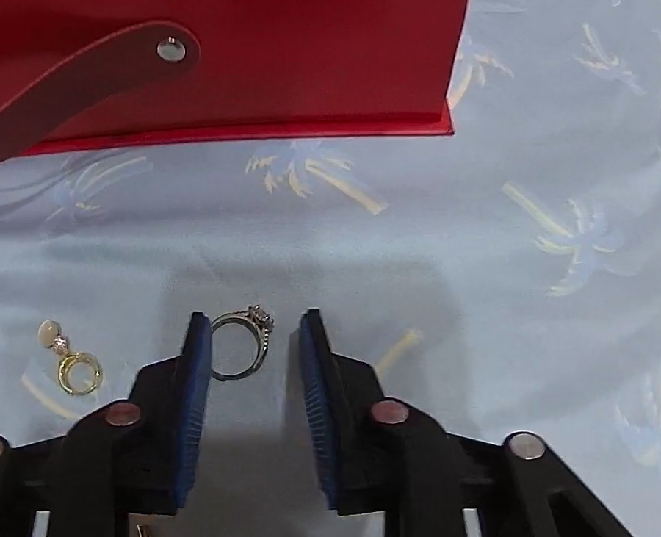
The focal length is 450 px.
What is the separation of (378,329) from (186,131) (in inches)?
4.25

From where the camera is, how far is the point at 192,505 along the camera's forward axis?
11.2 cm

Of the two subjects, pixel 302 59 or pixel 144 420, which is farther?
pixel 302 59

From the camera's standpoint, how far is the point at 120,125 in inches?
6.49

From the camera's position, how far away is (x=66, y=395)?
0.125 meters

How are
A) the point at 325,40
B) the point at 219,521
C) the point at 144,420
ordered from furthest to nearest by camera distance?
the point at 325,40 > the point at 219,521 > the point at 144,420

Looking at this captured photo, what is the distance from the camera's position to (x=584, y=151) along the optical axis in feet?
0.544

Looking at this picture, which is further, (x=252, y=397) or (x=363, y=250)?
(x=363, y=250)

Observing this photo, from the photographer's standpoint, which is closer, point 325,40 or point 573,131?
point 325,40

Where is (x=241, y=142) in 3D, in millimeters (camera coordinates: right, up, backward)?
(-34, 49, -170)

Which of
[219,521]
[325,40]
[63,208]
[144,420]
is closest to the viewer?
[144,420]

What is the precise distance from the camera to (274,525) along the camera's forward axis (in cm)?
11.1

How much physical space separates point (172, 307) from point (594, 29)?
0.868 feet

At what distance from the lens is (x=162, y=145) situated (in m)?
0.171

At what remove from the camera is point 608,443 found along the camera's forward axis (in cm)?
11.6

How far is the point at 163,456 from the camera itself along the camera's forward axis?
0.236ft

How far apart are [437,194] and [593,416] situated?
0.094 metres

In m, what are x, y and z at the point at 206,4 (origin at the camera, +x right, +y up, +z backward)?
(-0.034, 0.077, -0.114)

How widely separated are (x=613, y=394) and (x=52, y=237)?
0.208 metres

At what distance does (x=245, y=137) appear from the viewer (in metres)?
0.170

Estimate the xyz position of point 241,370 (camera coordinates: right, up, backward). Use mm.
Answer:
(-26, -30, -131)
